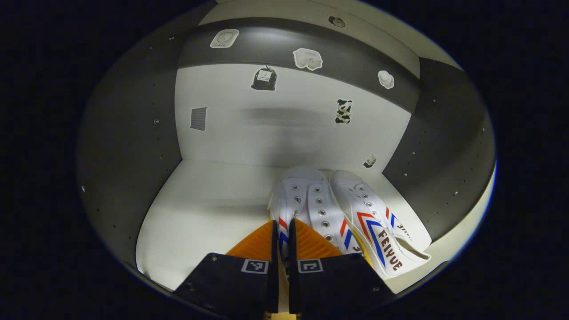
The scene depth at the surface at <237, 174> is 23.6 cm.
The distance separating the back wall at <306, 58> and the surface at <270, 243> is roughly 26.1 cm.
From the viewpoint of this photo, the surface at <267, 59> is 15.5 cm away.
From the lens, the back wall at <306, 58> is about 15.7 cm away.
In this photo, of the surface at <298, 233> and the surface at <386, 173>, the one closer to the camera is the surface at <298, 233>.
Taking depth into account, the surface at <267, 59> and the surface at <386, 173> are 40.3 cm apart.
